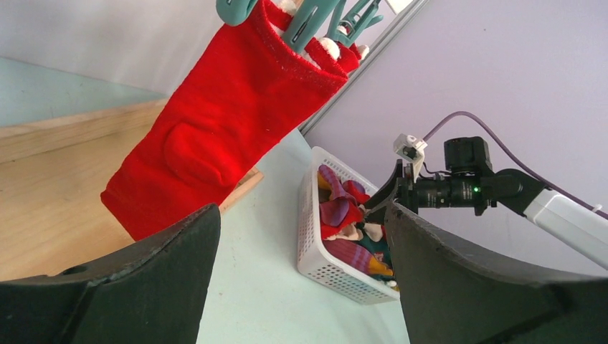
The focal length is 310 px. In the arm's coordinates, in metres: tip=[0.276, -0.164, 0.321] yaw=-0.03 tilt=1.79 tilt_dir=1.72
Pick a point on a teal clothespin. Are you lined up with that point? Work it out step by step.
Teal clothespin: at (231, 16)
Going straight down, the gripper lands: below the image
Error right in the image ≈ -0.077 m
Error up in the image ≈ 0.068 m
Image right, in the arm's axes = (cos(yaw), sin(yaw)) = (cos(-0.03), sin(-0.03)) = (1.000, -0.030)
Image up, in the arm's axes = (-sin(yaw), cos(yaw)) = (0.030, 1.000)
Move = error right × image right + error up × image up = -0.077 × (1.000, -0.030) + 0.068 × (0.030, 1.000) = (-0.075, 0.070) m
Goal = tip + move = (0.276, -0.164) + (-0.075, 0.070) = (0.201, -0.094) m
Distance to move = √((-0.075)² + 0.070²) = 0.103 m
Lined up (within 0.02 m)? 0.103 ≥ 0.02, so no
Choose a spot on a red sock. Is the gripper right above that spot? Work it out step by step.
Red sock: at (252, 89)
Going straight down, the gripper lands: below the image
Error right in the image ≈ -0.044 m
Error up in the image ≈ 0.092 m
Image right, in the arm's axes = (cos(yaw), sin(yaw)) = (cos(-0.03), sin(-0.03)) = (1.000, -0.030)
Image up, in the arm's axes = (-sin(yaw), cos(yaw)) = (0.030, 1.000)
Move = error right × image right + error up × image up = -0.044 × (1.000, -0.030) + 0.092 × (0.030, 1.000) = (-0.041, 0.093) m
Goal = tip + move = (0.276, -0.164) + (-0.041, 0.093) = (0.235, -0.071) m
Distance to move = √((-0.041)² + 0.093²) = 0.102 m
Lined up (within 0.02 m)? 0.102 ≥ 0.02, so no
